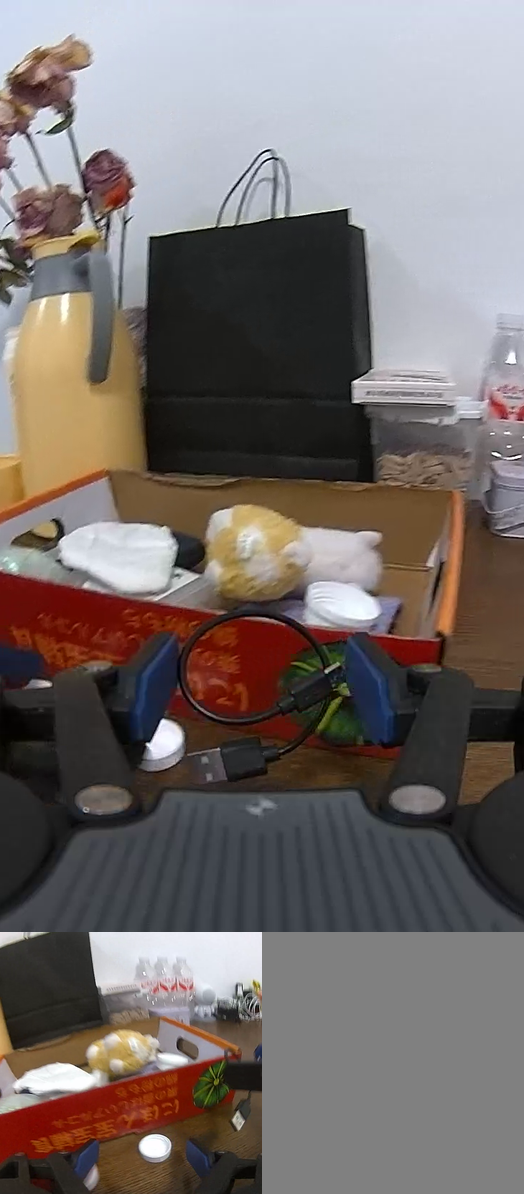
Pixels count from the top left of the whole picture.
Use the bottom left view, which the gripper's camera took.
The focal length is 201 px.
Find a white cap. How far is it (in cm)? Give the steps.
Pixel: (155, 1147)
Edge pixels: (138, 1148), (171, 1148)
Size in the image = 171 - 138 = 33 px
Real size ~ 3.2 cm
Distance from the camera = focal length * real size / size in the image = 201 * 3.2 / 33 = 19.5 cm
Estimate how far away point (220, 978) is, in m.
0.643
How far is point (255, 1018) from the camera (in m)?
0.647
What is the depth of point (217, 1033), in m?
0.504
